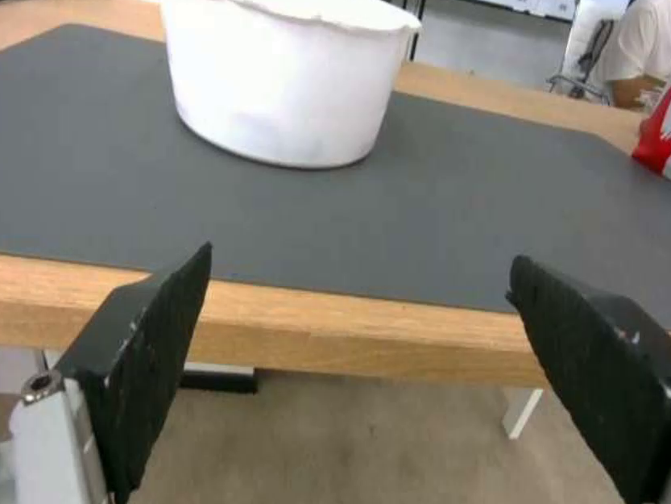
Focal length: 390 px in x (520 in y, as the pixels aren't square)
I need to know: is the spot at pixel (540, 239) nearer the camera than the spot at pixel (116, 473) is?
1: Yes
2: No
2

depth from camera for the spot at pixel (472, 93)
1: 43 cm
2: 68 cm
2

How far is the spot at pixel (490, 209) from me, looking through this camera?
1: 168 cm
2: 77 cm
3: 16 cm
4: 35 cm
4

How far is it from the spot at pixel (540, 239) over to the spot at pixel (116, 473)?
1: 34 cm
2: 63 cm
1

What's the distance to the spot at pixel (507, 342) from the camera position?
1: 23 cm
2: 8 cm
3: 13 cm
4: 41 cm
1

